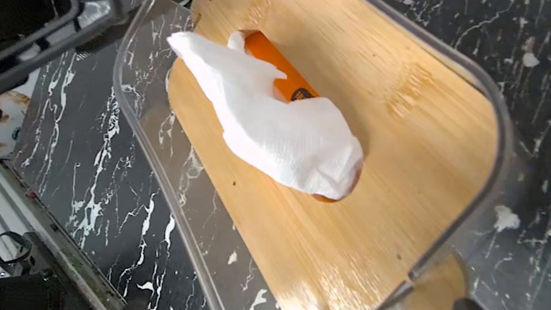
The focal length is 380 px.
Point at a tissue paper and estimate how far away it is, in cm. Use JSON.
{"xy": [296, 140], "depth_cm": 14.5}
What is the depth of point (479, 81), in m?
0.126
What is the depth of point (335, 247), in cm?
15.0
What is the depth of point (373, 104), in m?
0.151
